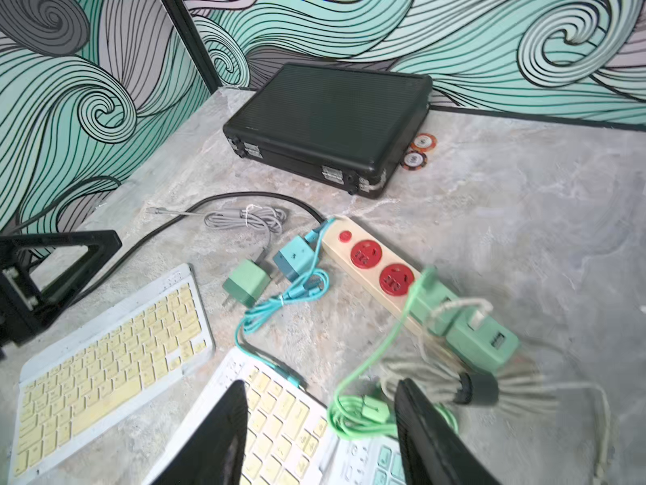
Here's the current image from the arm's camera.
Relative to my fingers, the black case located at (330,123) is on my right.
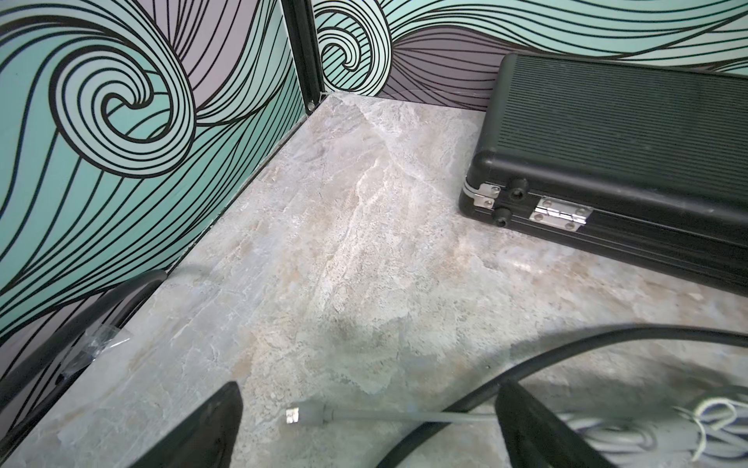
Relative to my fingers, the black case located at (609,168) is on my right.
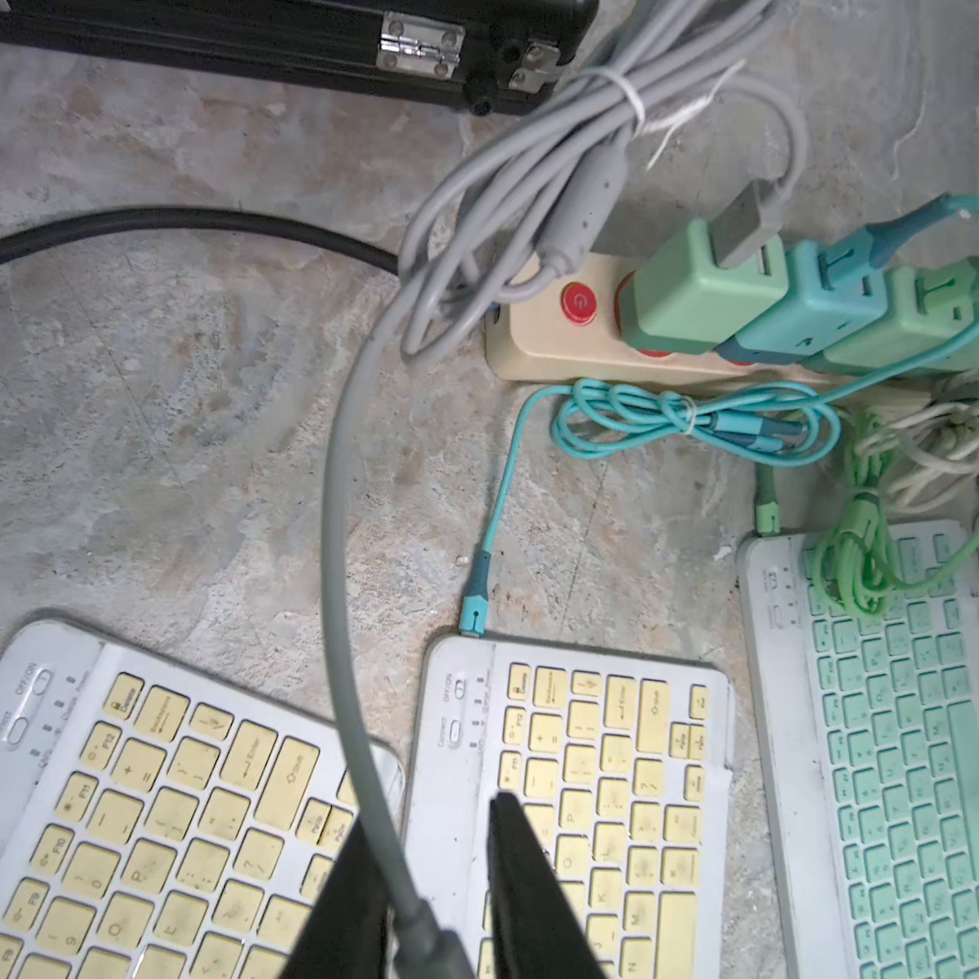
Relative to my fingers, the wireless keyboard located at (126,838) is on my left.
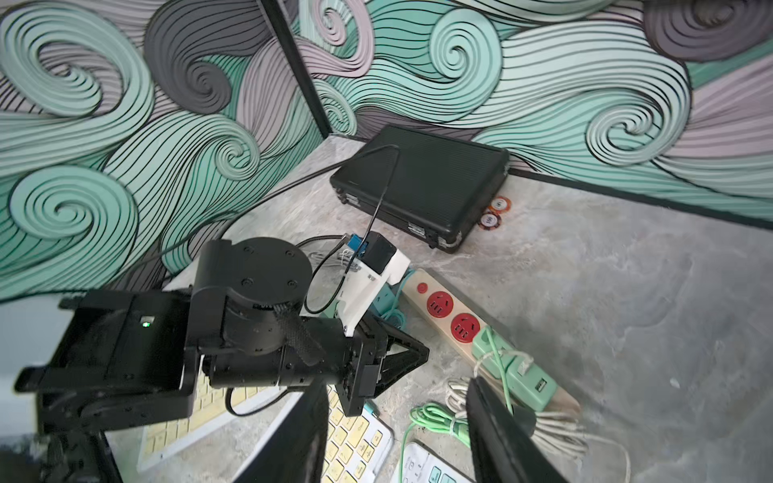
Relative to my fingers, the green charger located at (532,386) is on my right.
